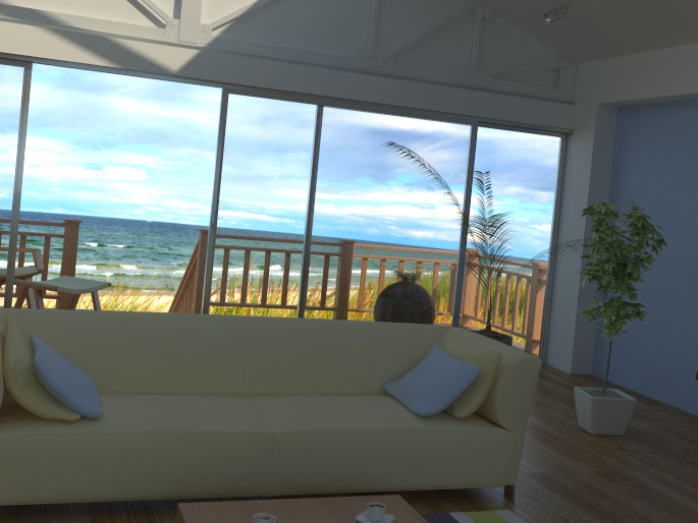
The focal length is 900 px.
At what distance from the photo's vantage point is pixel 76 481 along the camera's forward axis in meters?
3.41

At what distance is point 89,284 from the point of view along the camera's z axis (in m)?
7.10

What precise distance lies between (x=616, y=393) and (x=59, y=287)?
3973 millimetres

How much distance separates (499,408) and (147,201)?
31.9 ft

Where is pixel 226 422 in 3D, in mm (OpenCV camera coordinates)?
(-480, 636, 3646)

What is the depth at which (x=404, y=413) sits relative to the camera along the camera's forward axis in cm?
398

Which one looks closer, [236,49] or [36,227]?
[236,49]

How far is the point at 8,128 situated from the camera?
20.3ft

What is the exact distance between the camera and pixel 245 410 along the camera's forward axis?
3.85 m

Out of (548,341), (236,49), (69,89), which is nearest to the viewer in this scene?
(236,49)

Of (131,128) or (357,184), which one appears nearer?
(357,184)

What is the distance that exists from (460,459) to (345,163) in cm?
343

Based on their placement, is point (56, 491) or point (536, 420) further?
point (536, 420)

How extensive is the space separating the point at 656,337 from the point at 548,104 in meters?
2.09

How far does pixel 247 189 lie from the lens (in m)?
6.68

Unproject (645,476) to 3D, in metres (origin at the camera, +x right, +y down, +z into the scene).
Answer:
(1.51, 1.10, 4.57)

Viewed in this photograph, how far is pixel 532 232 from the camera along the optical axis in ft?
24.7

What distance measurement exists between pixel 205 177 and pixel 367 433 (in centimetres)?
974

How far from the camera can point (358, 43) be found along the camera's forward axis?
6857 mm

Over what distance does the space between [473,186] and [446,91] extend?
0.82 metres

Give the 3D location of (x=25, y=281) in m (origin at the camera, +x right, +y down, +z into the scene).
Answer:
(-2.37, 0.14, 6.82)

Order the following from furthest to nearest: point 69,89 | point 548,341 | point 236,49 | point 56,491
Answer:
point 69,89 > point 548,341 > point 236,49 > point 56,491

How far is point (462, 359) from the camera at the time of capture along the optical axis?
4162 millimetres
